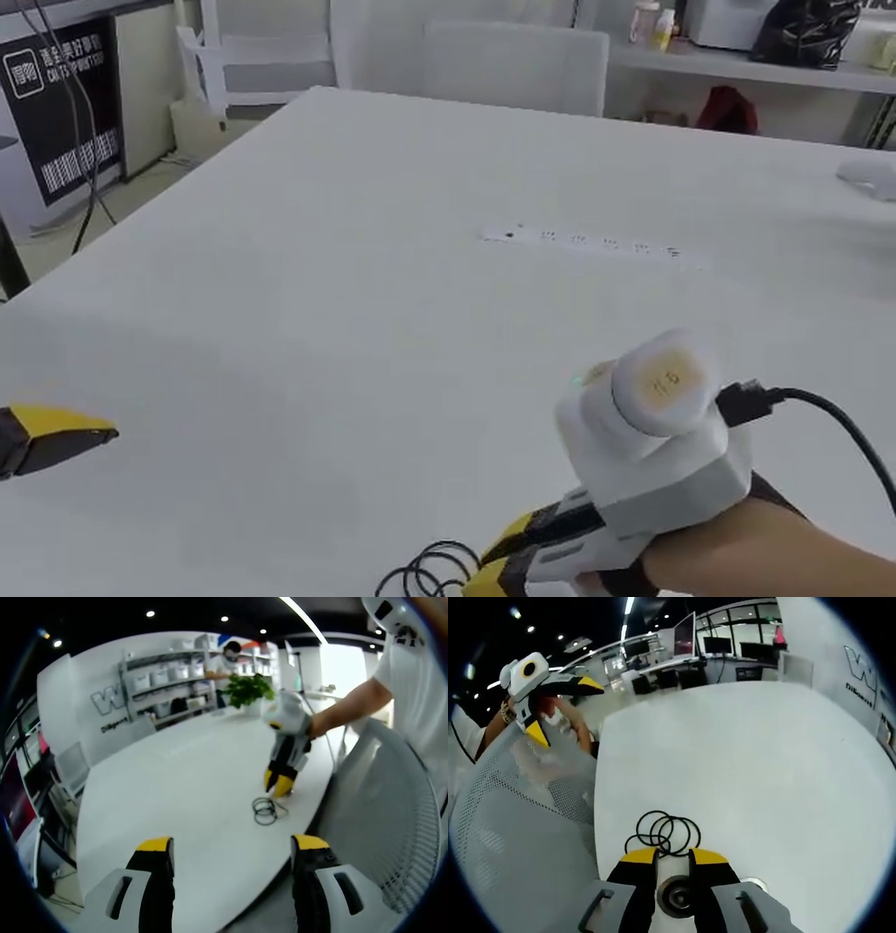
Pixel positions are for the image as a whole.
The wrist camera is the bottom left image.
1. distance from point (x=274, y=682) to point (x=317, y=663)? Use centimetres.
183.5 cm
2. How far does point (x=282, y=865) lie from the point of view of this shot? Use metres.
0.182 m
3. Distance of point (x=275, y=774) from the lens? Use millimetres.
301 mm
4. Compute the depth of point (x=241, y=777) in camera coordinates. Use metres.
0.396 m
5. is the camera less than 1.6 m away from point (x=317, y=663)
No
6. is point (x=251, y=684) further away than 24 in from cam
Yes
